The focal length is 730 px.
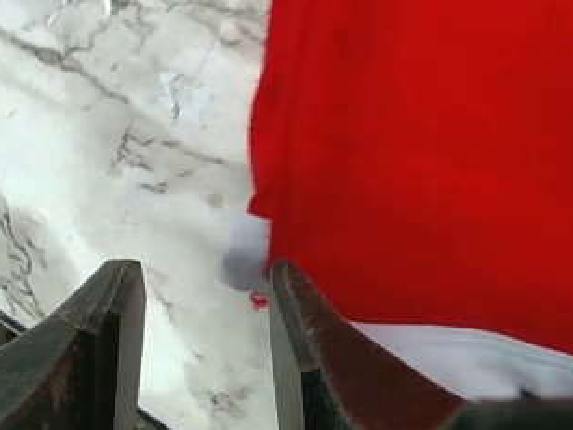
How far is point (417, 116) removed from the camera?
0.490ft

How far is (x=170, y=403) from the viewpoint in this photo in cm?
20.5

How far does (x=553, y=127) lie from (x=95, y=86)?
0.10 m

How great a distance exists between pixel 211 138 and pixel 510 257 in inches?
2.81

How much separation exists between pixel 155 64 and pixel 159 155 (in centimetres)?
2.2

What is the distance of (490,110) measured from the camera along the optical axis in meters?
0.15

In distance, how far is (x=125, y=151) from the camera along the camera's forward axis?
0.587ft

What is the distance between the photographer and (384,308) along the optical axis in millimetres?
164

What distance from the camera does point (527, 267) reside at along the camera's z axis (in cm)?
15.2

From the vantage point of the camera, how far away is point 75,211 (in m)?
0.19

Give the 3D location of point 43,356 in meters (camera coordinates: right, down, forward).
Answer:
(-0.031, 0.018, 0.092)

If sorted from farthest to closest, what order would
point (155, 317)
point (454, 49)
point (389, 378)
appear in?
point (155, 317) → point (454, 49) → point (389, 378)

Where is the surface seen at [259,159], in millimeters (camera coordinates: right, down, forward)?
(-6, -13, 167)

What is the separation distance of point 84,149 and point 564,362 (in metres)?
0.12

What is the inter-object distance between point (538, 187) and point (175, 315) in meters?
0.10

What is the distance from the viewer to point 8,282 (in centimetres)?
20.5

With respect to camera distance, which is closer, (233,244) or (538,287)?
(538,287)

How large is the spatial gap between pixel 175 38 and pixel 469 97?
2.62 inches

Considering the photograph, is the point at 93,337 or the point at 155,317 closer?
the point at 93,337

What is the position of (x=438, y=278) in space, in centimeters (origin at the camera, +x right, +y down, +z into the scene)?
(3.2, 1.3, 15.8)

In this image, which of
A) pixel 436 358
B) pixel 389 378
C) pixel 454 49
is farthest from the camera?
pixel 436 358

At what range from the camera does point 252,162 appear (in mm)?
170
